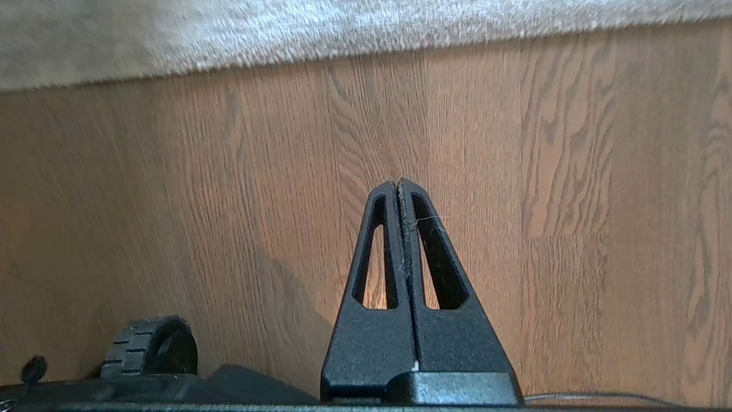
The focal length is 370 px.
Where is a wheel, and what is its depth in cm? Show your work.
Position in the image: (153, 347)
Opposite edges: (109, 348), (195, 344)
Size in the image = sqrt((195 - 109)^2 + (348 - 344)^2) = 86 px
Actual size ≈ 11.1 cm
Distance from the camera = focal length * actual size / size in the image = 370 * 11.1 / 86 = 47.8 cm
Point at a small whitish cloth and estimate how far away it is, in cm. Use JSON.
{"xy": [75, 42], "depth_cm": 46.8}
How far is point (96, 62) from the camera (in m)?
0.473
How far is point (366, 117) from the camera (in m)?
0.492
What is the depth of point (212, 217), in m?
0.529
